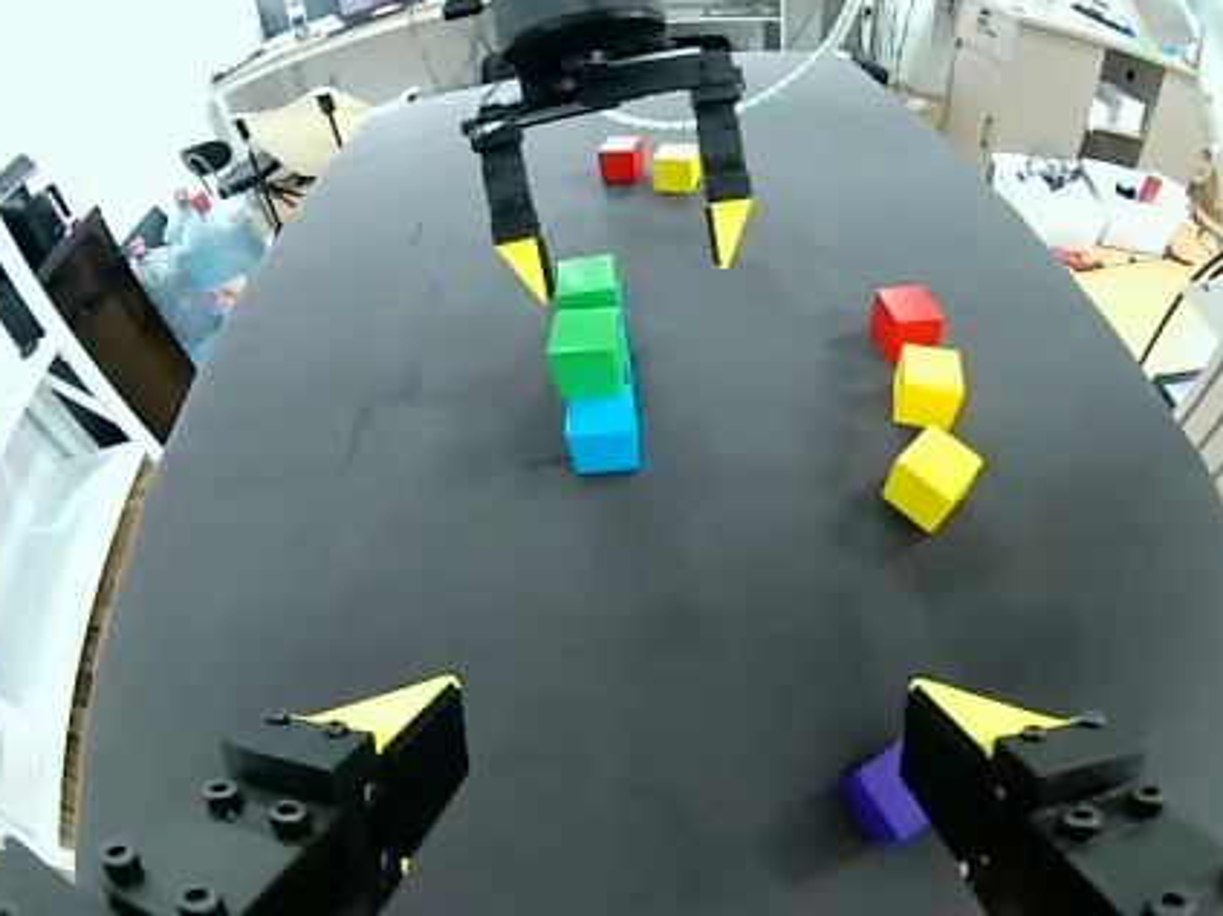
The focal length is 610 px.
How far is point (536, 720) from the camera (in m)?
0.221
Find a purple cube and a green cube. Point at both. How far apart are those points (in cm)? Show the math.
Purple cube: at (880, 801), depth ≈ 17.0 cm
Green cube: at (585, 345), depth ≈ 25.7 cm
Difference in the image plane ≈ 19.4 cm
Depth difference = 25.7 - 17.0 = 8.7 cm
Distance = sqrt(difference in the image plane^2 + depth difference^2) = sqrt(19.4^2 + 8.7^2) = 21.3 cm
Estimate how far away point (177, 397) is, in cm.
142.6
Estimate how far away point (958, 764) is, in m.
0.078
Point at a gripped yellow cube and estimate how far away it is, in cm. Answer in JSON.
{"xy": [675, 163], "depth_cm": 42.9}
